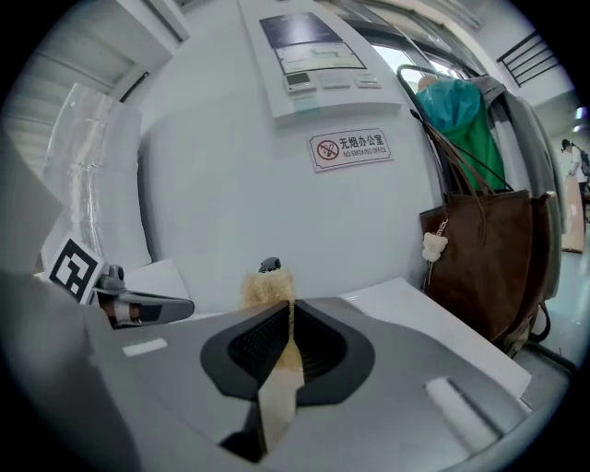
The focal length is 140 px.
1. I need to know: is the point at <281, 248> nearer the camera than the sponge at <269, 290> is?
No.
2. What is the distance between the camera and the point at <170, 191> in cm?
39.9
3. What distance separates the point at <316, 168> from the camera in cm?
37.2
